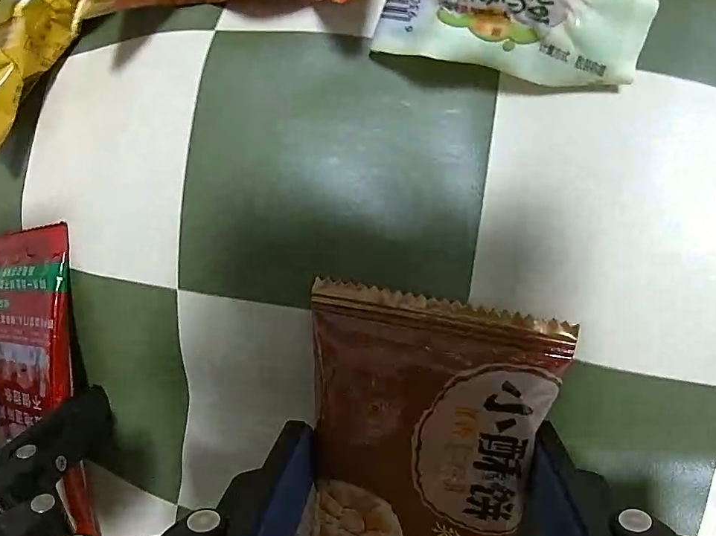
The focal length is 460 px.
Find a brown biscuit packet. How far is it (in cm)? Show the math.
Position in the image: (435, 394)
Edge pixels: (316, 428), (528, 465)
Size in pixels = sqrt((528 - 316)**2 + (465 - 428)**2) = 215 px
True size ~ 5.4 cm
Distance from the camera = focal length * true size / size in pixels = 460 * 5.4 / 215 = 11.6 cm
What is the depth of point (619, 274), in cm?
9.9
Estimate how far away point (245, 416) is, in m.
0.12
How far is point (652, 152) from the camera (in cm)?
9.5
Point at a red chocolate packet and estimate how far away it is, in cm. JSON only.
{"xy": [30, 267], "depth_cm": 12.4}
